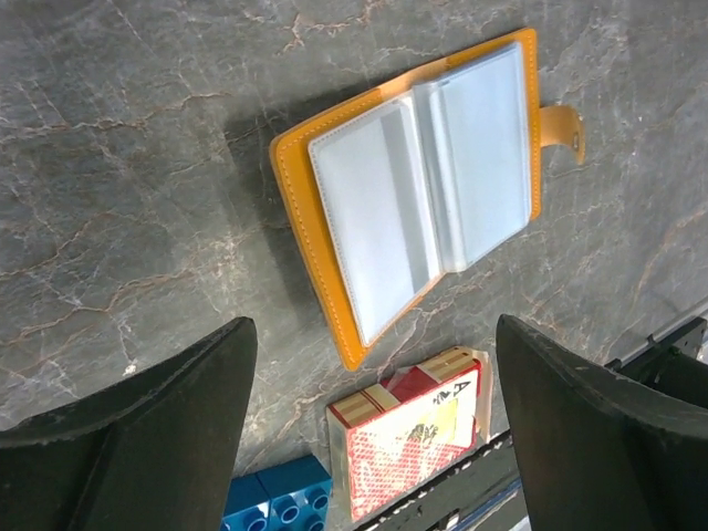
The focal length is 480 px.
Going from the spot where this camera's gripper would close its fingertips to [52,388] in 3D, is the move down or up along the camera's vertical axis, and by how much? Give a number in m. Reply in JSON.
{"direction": "down", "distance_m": 0.022}

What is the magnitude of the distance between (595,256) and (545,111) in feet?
0.46

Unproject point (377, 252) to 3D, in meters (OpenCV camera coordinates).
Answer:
(0.011, -0.005, 0.206)

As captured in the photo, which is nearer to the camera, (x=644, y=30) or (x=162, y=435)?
(x=162, y=435)

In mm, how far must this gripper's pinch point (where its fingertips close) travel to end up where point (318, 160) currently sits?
61

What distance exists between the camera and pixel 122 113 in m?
0.15

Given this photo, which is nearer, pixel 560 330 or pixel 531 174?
pixel 531 174

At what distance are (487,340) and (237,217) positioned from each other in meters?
0.19

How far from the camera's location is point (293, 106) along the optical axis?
0.18m

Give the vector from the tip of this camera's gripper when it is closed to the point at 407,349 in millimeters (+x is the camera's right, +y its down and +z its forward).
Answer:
(23, 26, 110)

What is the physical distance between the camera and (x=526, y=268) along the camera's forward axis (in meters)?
0.30

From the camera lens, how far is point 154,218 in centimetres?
16.5

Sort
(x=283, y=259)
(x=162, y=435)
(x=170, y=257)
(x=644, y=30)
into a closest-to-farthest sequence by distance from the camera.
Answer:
(x=162, y=435)
(x=170, y=257)
(x=283, y=259)
(x=644, y=30)

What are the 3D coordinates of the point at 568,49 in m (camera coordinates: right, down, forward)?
(0.116, -0.117, 0.252)

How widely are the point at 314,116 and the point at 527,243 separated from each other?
0.17 meters

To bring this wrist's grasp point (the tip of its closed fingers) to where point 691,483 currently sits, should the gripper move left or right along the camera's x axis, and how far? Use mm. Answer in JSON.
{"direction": "right", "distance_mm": 33}

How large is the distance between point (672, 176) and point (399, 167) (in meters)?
0.29

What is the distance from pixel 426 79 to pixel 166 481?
0.18m

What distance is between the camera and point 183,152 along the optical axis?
16.3cm

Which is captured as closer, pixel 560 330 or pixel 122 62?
pixel 122 62

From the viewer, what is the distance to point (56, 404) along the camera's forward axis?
168 millimetres

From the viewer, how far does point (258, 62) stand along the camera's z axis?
0.17 meters

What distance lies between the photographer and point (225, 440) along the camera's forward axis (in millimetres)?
119

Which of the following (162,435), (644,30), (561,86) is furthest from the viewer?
(644,30)

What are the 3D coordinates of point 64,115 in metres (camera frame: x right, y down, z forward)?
(-0.083, -0.043, 0.142)

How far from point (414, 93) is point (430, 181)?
1.58 inches

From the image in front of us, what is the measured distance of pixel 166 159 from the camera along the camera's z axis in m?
0.16
